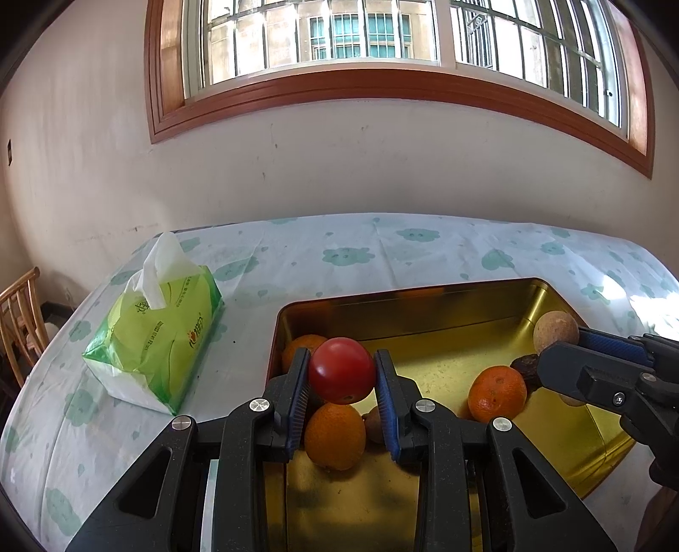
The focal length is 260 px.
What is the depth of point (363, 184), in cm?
53.4
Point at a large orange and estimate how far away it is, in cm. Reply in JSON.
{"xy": [498, 392], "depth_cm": 12.9}
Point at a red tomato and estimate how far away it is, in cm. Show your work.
Pixel: (343, 372)
Edge pixels: (319, 345), (363, 398)
Size in the image = sqrt((363 - 319)^2 + (398 - 345)^2) = 69 px
Actual size ≈ 2.9 cm
Depth = focal length * actual size / size in the image = 260 * 2.9 / 69 = 10.9 cm
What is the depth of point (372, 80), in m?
0.391
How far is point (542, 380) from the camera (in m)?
0.075
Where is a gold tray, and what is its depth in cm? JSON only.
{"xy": [441, 334], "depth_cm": 21.3}
